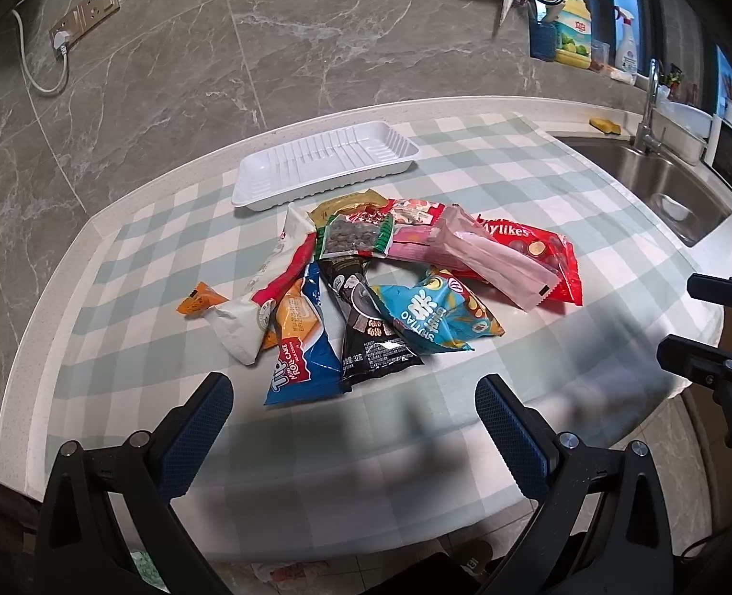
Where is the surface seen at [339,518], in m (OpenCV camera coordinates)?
(-0.015, 0.140, 0.149)

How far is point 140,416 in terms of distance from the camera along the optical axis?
8.06 inches

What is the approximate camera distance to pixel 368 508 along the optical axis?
152 millimetres

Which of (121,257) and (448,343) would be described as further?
(121,257)

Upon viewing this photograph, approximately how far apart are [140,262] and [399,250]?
0.400 meters

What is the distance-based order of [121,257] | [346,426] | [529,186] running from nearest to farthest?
1. [346,426]
2. [529,186]
3. [121,257]

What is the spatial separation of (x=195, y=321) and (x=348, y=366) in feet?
0.612

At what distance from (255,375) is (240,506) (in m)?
0.109

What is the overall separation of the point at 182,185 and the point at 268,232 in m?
0.309

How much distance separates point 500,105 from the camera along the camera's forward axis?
1.685 feet

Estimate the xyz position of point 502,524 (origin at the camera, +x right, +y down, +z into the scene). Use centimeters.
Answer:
(8.8, 14.3, 13.0)

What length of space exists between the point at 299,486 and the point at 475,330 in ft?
0.538

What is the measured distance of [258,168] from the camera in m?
0.477

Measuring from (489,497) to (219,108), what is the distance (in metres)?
0.638

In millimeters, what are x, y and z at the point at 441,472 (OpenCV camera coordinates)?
(49, 112, 161)

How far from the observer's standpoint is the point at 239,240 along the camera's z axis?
1.149ft

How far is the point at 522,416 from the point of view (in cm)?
7.7

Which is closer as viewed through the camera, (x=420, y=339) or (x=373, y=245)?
(x=420, y=339)

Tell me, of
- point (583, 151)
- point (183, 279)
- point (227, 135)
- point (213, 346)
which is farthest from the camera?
point (583, 151)

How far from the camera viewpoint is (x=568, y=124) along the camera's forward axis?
21.87 inches

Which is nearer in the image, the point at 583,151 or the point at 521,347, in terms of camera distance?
the point at 521,347

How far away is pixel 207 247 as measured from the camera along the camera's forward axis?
0.353 metres

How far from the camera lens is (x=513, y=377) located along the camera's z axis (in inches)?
7.67
